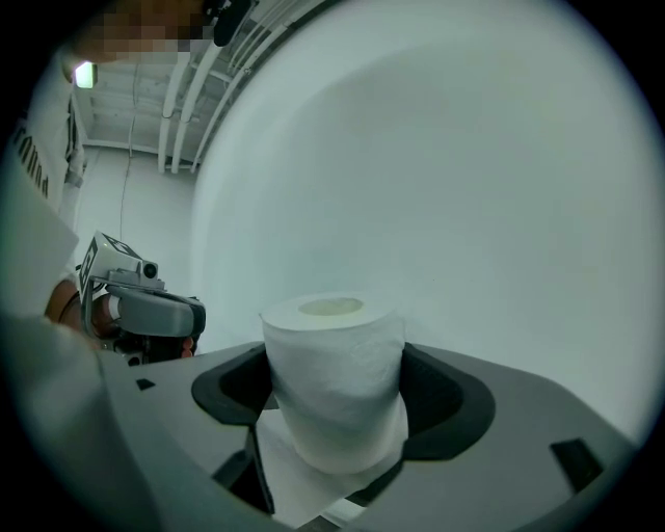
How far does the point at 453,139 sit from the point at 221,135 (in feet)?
4.079

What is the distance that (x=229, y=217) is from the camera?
0.424 meters

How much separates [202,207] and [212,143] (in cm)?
69.1

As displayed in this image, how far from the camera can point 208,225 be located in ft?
1.988

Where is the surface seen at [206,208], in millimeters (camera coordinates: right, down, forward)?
(-674, -300, 668)

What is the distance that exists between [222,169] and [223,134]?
0.433 m

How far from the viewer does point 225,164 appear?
520mm

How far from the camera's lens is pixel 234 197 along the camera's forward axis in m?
0.406

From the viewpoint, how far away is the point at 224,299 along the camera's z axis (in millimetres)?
432

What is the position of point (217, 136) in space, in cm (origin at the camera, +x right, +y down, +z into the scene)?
(-85.8, -94.9, 80.2)

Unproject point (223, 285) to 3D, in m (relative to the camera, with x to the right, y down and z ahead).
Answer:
(-0.349, 0.064, 0.438)

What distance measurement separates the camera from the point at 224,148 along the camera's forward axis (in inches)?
22.79

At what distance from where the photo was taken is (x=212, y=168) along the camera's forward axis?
0.696m

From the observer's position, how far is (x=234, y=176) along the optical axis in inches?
16.84

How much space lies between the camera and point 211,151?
85.4 centimetres

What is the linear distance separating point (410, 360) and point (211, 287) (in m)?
0.712
